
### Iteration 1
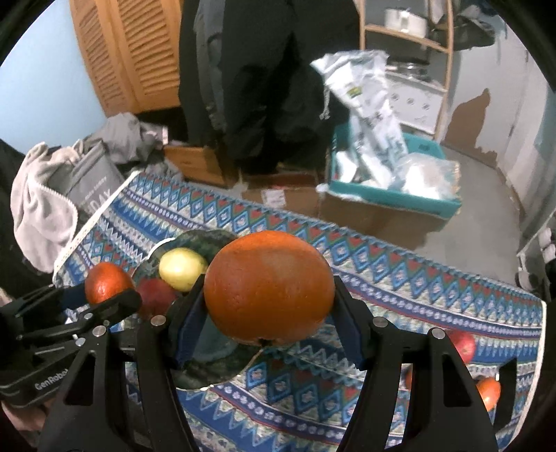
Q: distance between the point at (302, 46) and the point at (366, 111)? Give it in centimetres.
22.3

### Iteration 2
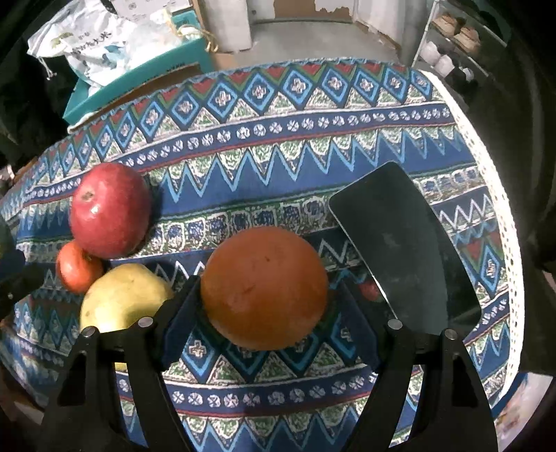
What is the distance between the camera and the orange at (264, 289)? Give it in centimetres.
9.1
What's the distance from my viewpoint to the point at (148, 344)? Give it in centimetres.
6.1
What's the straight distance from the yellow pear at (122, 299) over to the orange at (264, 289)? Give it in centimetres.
7.8
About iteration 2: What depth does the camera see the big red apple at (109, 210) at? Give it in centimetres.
11.1

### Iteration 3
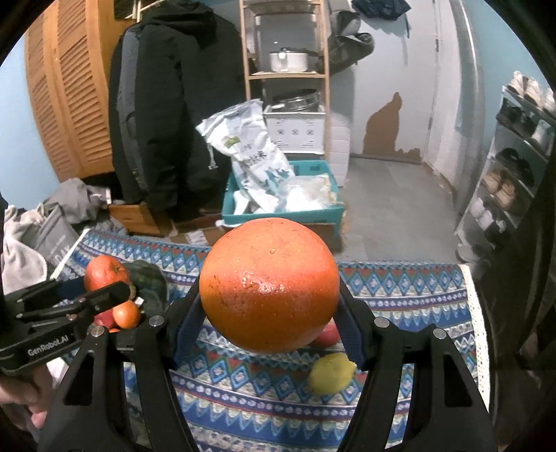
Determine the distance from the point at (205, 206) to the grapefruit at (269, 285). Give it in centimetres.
98.0
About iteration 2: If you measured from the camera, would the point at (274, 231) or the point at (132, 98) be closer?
point at (274, 231)

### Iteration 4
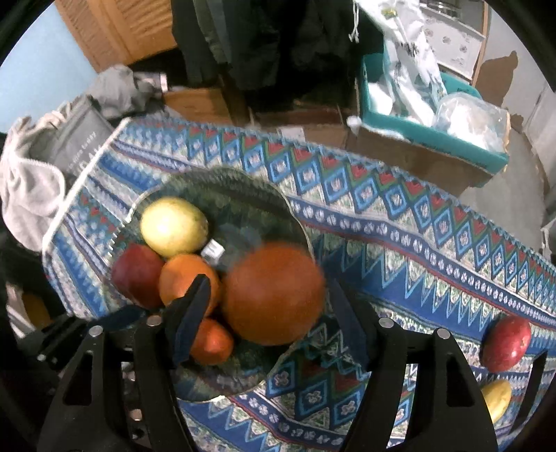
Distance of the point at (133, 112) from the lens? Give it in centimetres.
61.8
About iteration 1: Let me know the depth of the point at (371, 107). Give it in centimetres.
44.1
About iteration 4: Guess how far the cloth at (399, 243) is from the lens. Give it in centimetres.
17.7
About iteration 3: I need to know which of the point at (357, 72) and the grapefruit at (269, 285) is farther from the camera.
point at (357, 72)
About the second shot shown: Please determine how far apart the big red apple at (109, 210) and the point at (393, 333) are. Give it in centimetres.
16.5
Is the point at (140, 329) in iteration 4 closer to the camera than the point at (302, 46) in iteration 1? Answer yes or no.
Yes.
